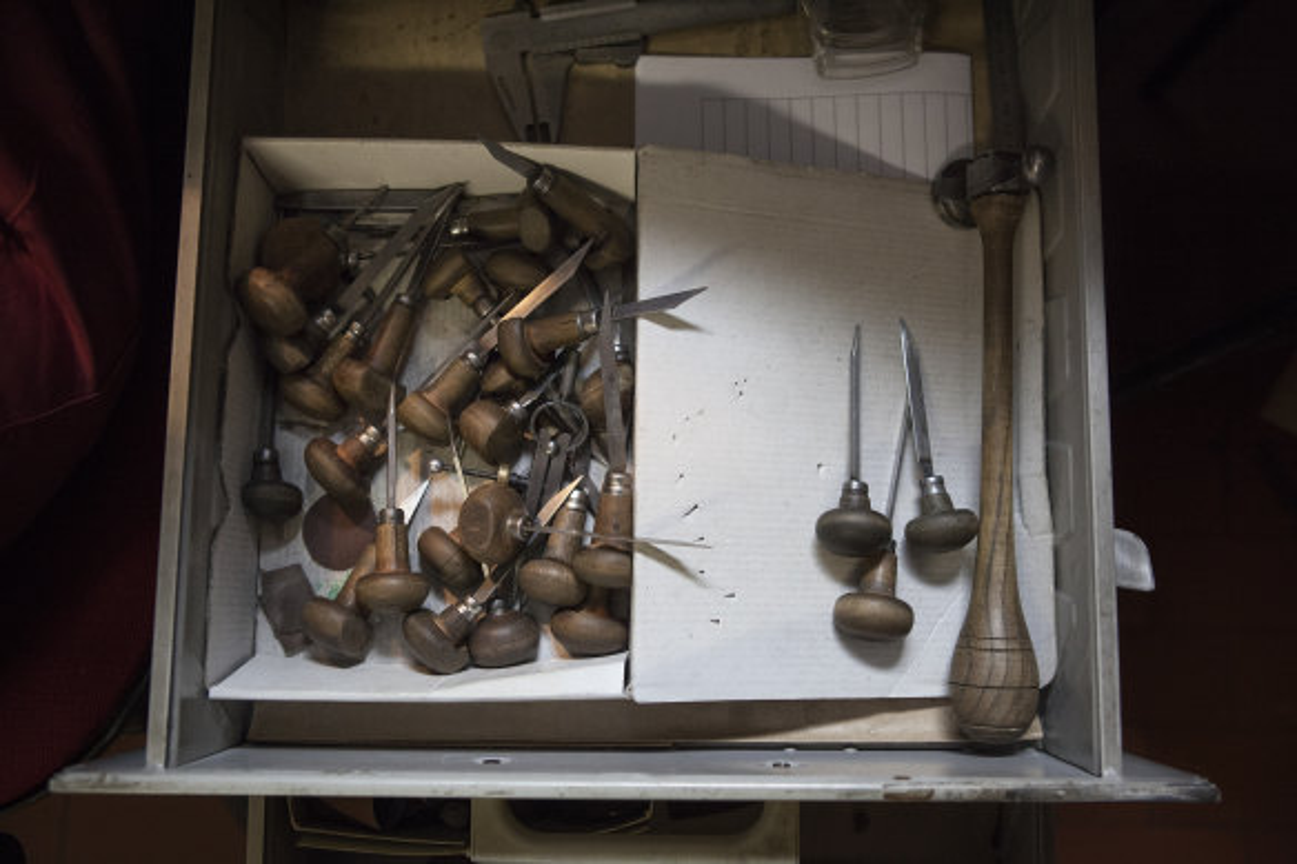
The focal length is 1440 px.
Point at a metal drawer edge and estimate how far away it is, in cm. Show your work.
Position in the image: (647, 774)
Edges: (61, 774), (1215, 791)
Apparent size = √((1215 − 61)² + (791 − 774)²) = 1154 px
Real size ≈ 46.7 cm
Distance from the camera = focal length × real size / apparent size = 1440 × 46.7 / 1154 = 58.3 cm
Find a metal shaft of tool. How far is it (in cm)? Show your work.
Position in the image: (611, 389)
Edges: (605, 294), (618, 469)
Apparent size = √((618 − 605)² + (469 − 294)²) = 175 px
Real size ≈ 8.1 cm
Distance from the camera = focal length × real size / apparent size = 1440 × 8.1 / 175 = 66.7 cm
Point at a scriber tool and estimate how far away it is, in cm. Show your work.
Position in the image: (933, 487)
Edges: (902, 318), (944, 551)
Apparent size = √((944 − 902)² + (551 − 318)²) = 237 px
Real size ≈ 10.4 cm
Distance from the camera = focal length × real size / apparent size = 1440 × 10.4 / 237 = 63.2 cm
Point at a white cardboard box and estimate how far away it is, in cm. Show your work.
Position in the image: (687, 440)
Edges: (227, 487), (1033, 387)
Apparent size = √((1033 − 227)² + (487 − 387)²) = 812 px
Real size ≈ 36.9 cm
Distance from the camera = focal length × real size / apparent size = 1440 × 36.9 / 812 = 65.4 cm
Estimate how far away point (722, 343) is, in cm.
65.3
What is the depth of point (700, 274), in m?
0.65
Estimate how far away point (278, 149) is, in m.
0.67
